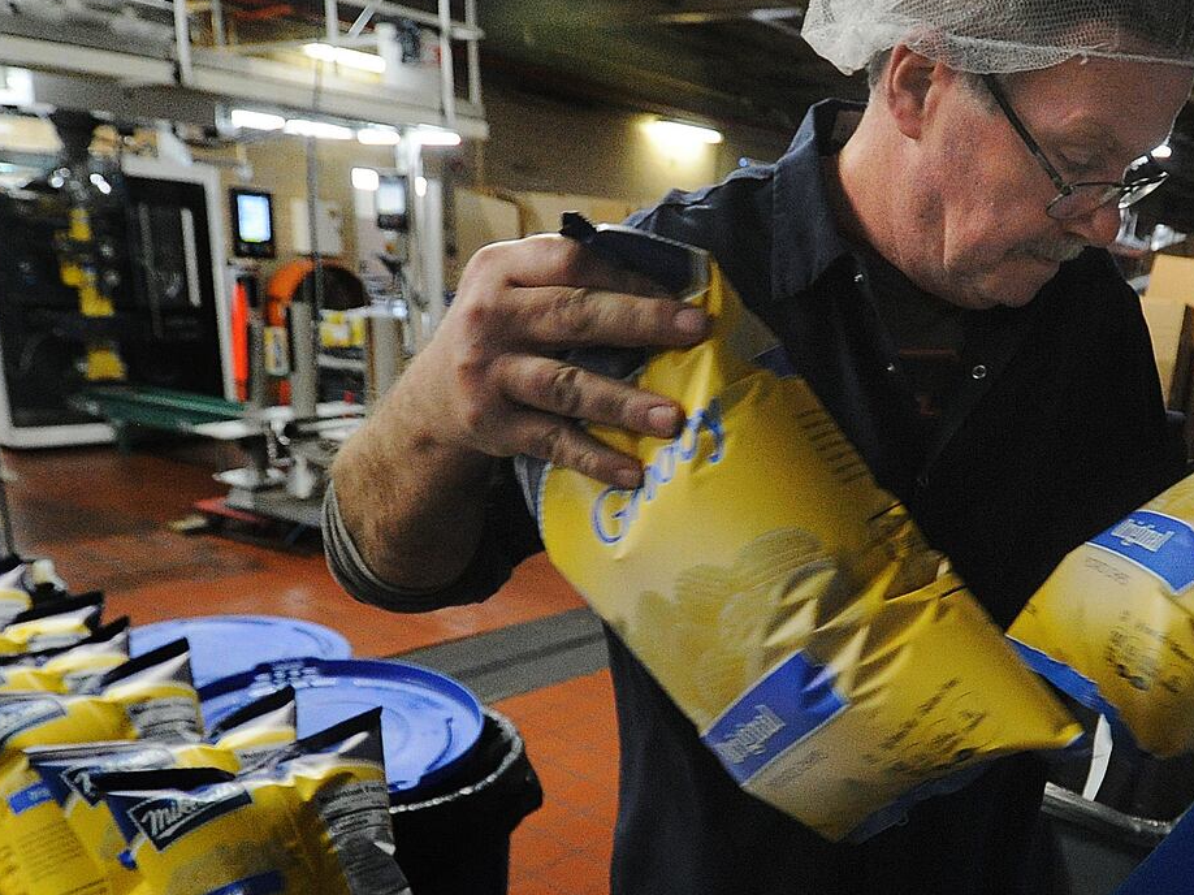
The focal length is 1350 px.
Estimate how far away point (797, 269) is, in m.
1.105
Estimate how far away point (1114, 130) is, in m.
1.005
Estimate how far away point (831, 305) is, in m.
1.119
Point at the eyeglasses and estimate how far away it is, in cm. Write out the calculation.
Position in the image: (1080, 190)
Edges: (980, 80), (1134, 204)
Apparent size = √((1134 - 980)² + (204 - 80)²) = 198 px
Actual size ≈ 15.1 cm
Distance = focal length · actual size / apparent size = 1350 · 15.1 / 198 = 103.0 cm
